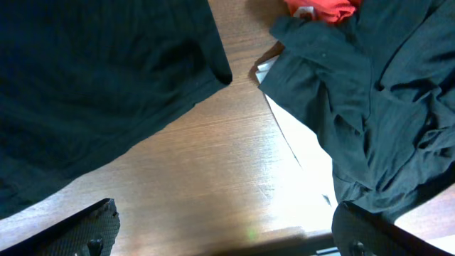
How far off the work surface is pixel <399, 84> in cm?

3.1

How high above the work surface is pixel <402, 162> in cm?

1.6

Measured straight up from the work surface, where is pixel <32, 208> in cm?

0.0

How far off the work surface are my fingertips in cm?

20.8

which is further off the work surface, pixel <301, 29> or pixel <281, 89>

pixel <301, 29>

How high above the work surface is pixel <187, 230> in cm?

0.0

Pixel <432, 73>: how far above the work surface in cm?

3.0

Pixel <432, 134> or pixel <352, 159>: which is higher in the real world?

pixel <352, 159>

